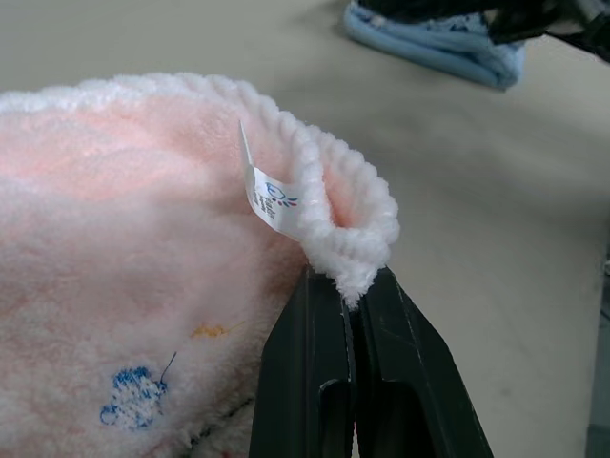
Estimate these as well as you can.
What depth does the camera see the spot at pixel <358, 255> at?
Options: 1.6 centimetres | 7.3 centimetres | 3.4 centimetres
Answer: 7.3 centimetres
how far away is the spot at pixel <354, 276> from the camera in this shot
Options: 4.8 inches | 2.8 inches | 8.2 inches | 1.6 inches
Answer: 2.8 inches
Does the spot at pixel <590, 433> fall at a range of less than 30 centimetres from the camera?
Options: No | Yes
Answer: Yes
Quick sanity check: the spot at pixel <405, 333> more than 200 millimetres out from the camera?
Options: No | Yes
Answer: No
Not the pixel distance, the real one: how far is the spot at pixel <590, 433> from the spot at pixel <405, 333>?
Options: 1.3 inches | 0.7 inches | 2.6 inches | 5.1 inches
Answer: 5.1 inches
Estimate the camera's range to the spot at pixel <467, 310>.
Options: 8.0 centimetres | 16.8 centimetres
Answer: 16.8 centimetres
